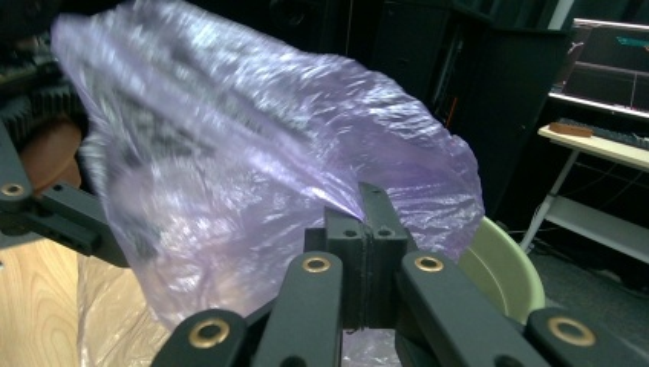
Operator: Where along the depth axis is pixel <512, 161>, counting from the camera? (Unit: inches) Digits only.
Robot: 60.7
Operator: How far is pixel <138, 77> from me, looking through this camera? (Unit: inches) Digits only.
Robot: 5.4
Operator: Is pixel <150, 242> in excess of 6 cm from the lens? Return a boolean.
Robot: true
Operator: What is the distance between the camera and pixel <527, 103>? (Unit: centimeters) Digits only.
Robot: 147.6
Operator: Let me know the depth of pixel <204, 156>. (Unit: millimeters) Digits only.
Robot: 126
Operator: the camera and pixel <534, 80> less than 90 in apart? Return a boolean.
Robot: true
